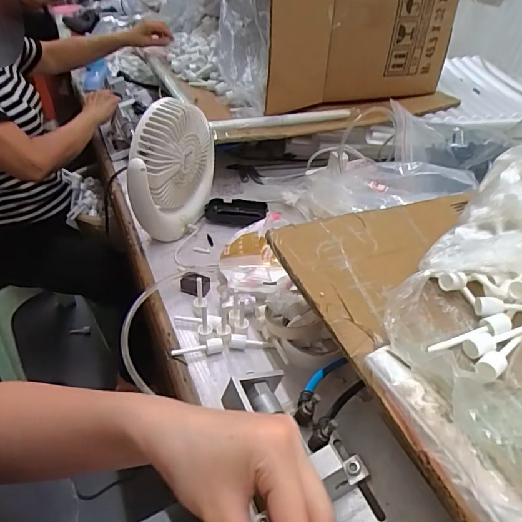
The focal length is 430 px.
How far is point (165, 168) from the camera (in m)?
0.652
